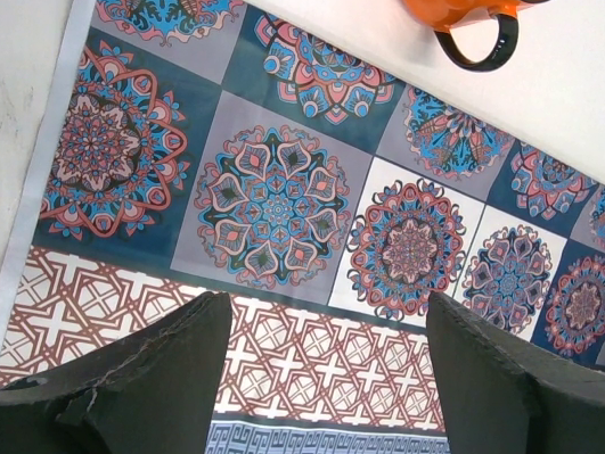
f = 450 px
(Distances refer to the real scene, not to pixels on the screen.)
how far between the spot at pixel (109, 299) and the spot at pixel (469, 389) Straight line: 23.5 cm.
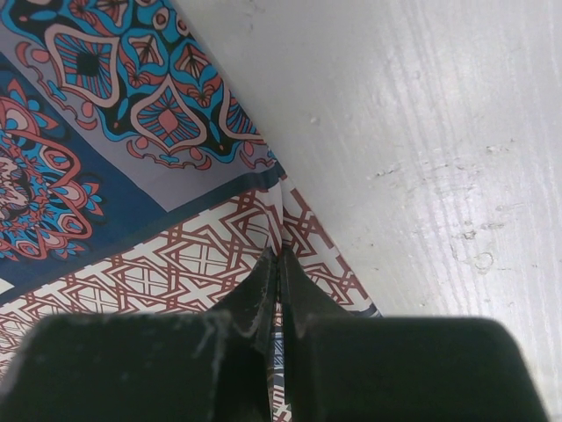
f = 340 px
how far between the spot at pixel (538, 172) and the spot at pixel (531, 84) Straight line: 3.3 cm.
